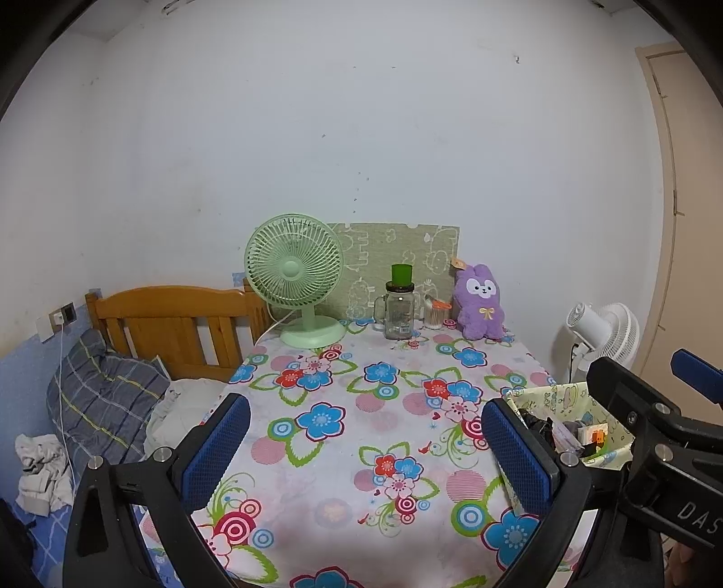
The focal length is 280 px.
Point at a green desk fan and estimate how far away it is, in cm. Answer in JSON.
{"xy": [294, 260], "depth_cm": 54.8}
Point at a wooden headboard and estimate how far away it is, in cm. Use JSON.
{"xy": [159, 317], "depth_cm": 80.9}
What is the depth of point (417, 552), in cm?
22.3
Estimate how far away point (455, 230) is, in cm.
74.6
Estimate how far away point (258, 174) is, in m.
0.682
